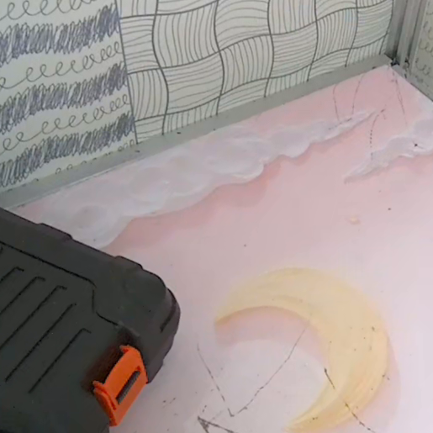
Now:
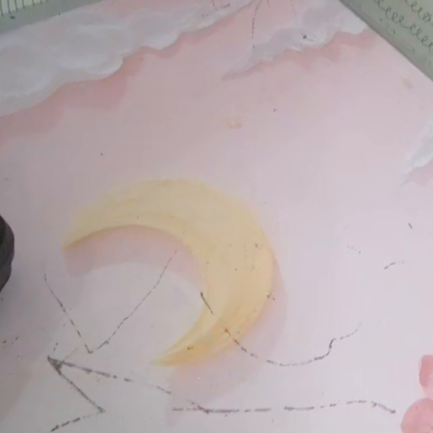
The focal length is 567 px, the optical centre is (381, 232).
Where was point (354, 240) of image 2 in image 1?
out of view
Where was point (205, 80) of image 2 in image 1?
[331, 183]
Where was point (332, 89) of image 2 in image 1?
out of view
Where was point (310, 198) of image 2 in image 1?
[421, 288]
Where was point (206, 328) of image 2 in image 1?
[329, 401]
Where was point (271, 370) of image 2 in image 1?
out of view
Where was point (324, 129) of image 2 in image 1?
out of view
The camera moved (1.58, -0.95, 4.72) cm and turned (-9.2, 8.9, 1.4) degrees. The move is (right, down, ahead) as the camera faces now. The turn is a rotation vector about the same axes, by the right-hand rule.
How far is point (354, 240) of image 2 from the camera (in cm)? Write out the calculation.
Same point in image 1: out of view, so can't triangulate
Estimated depth ~ 48.7 cm
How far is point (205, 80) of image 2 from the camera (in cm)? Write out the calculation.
Same point in image 1: (331, 183)
Lens distortion: small, but non-square pixels can throw off triangulation
Estimated depth ~ 53.6 cm
